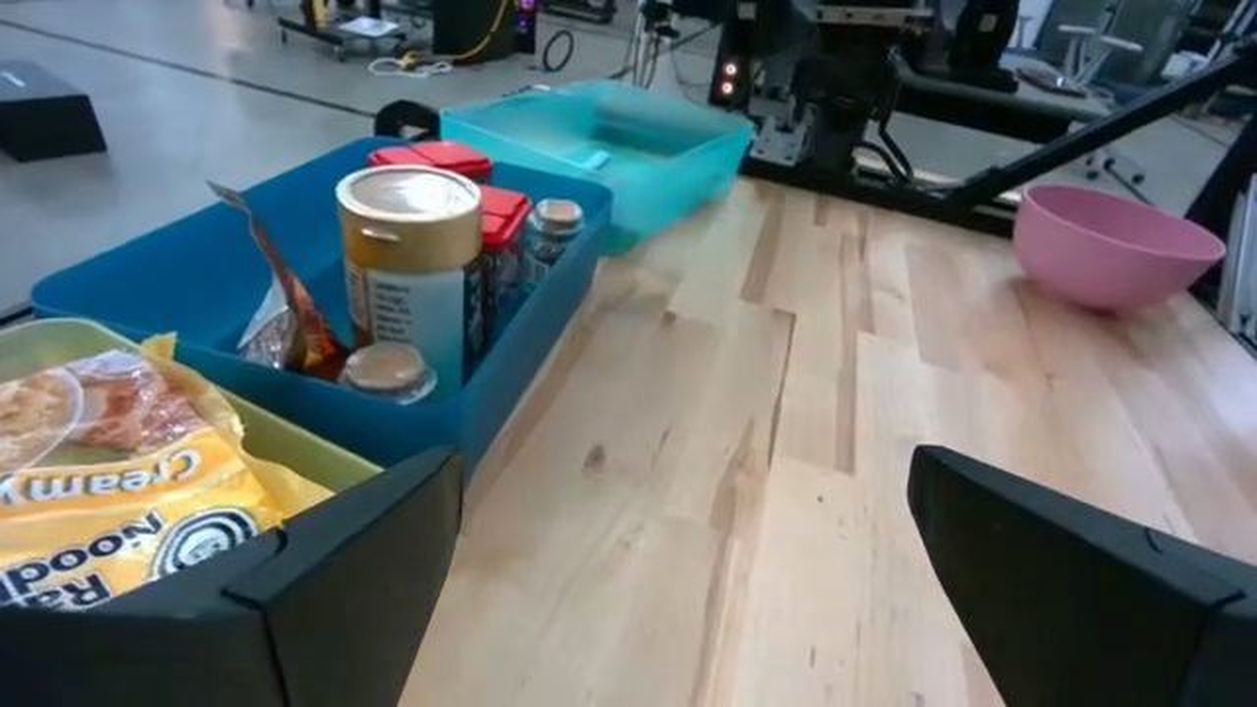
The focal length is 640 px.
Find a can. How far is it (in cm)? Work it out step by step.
Location: (407, 203)
Edges: (346, 286), (483, 277)
Size in pixels = √((483 - 346)² + (286 - 277)²) = 137 px
True size ≈ 5.8 cm
Depth = focal length · true size / size in pixels = 640 · 5.8 / 137 = 27.1 cm
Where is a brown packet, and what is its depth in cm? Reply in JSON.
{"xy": [289, 342], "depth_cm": 23.6}
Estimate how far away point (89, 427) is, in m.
0.177
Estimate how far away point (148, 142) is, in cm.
282.8
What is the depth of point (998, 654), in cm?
8.5
